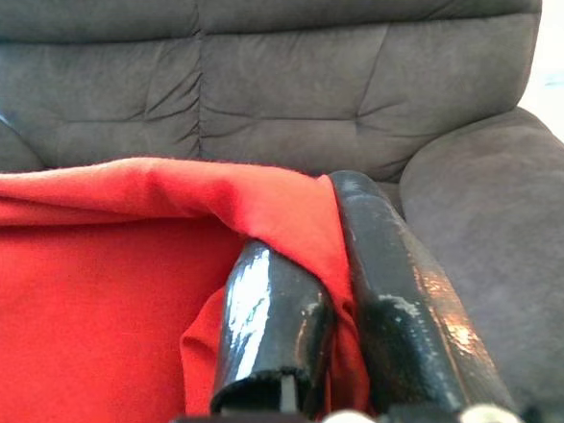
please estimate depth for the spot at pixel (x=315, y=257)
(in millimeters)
61 mm.
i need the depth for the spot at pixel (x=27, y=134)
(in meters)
1.014 m.
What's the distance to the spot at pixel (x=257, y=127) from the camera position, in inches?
35.0 in.
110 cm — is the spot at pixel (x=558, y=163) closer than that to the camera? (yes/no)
Yes.
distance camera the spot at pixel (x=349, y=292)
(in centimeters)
6.1 cm.
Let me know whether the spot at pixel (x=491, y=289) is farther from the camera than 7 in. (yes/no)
Yes.
